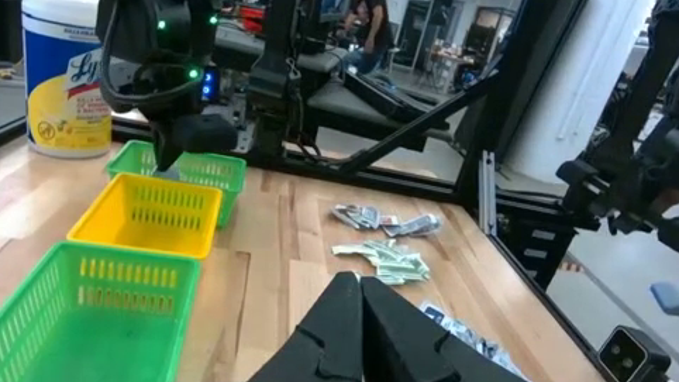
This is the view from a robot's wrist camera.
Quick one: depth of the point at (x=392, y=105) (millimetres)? 1164 millimetres.
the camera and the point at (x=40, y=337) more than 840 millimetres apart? No.
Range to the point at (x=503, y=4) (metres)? 4.367 metres.
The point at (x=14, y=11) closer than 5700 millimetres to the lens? Yes.
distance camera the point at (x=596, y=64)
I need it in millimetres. 3685 millimetres.
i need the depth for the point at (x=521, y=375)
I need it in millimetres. 465 millimetres.
